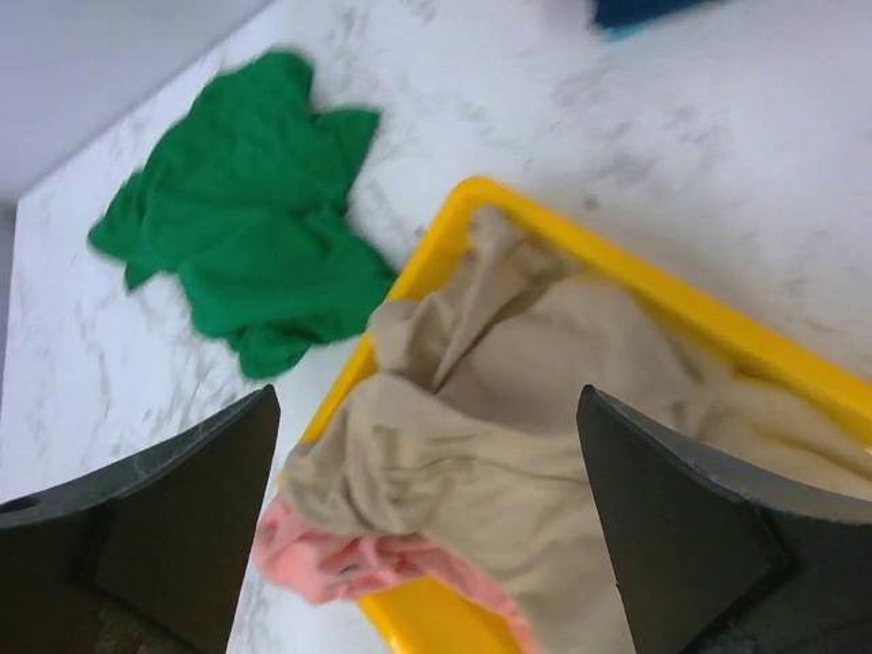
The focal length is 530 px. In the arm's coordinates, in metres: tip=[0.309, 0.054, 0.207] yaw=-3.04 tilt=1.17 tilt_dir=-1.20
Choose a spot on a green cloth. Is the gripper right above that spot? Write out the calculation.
Green cloth: at (235, 207)
Spot straight below the gripper: (565, 422)
Error right in the picture ≈ -0.280 m
Error up in the picture ≈ 0.190 m
Picture right, in the arm's axes = (cos(yaw), sin(yaw)) = (cos(-3.04), sin(-3.04)) = (-0.995, -0.101)
Picture up, in the arm's axes = (-sin(yaw), cos(yaw)) = (0.101, -0.995)
Move = error right × picture right + error up × picture up = -0.280 × (-0.995, -0.101) + 0.190 × (0.101, -0.995) = (0.298, -0.161) m
New position = tip + move = (0.309, 0.054) + (0.298, -0.161) = (0.607, -0.107) m
Length of the move = √(0.298² + (-0.161)²) = 0.339 m
Lined up (within 0.02 m)? 0.339 ≥ 0.02, so no
